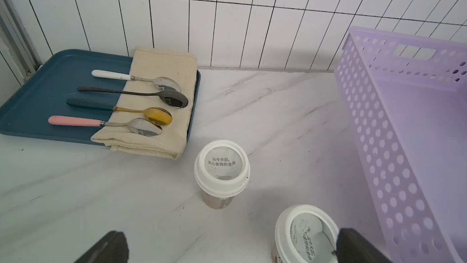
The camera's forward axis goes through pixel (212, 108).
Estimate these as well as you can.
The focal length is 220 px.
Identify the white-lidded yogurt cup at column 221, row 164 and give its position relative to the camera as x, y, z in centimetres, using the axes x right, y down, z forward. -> (-0.2, 6.4, 28.8)
